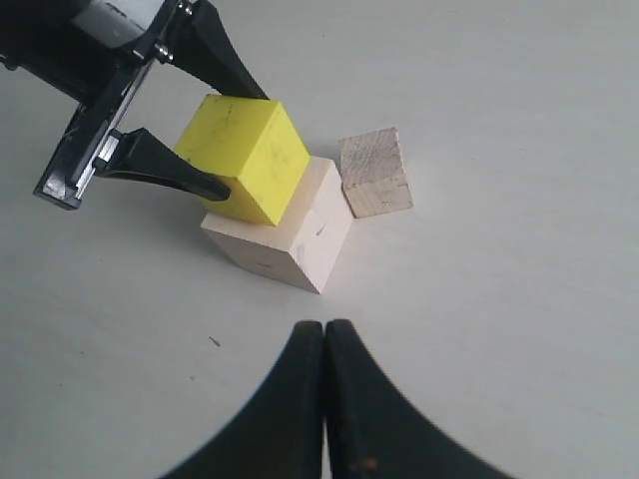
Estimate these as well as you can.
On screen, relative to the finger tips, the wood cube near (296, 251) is higher.
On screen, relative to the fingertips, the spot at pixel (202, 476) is lower.
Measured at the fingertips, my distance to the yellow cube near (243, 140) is 20.5 centimeters.
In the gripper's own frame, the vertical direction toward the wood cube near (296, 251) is down.
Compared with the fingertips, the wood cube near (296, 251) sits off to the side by 1.4 centimeters left.
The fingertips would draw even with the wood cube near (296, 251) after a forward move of 21.6 centimeters.
